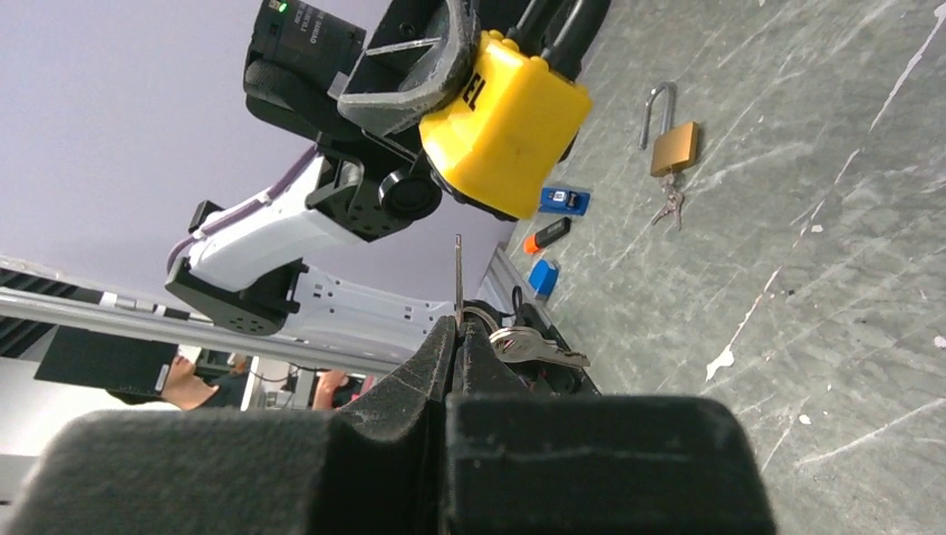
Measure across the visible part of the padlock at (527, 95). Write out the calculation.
Physical size ≈ 3.1 cm
Edge pixels: (473, 66), (581, 124)
Size in the image = sqrt((581 - 473)^2 + (124 - 66)^2) = 123 px
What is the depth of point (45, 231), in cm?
78.8
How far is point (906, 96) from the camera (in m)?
0.333
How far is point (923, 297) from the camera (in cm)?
29.5
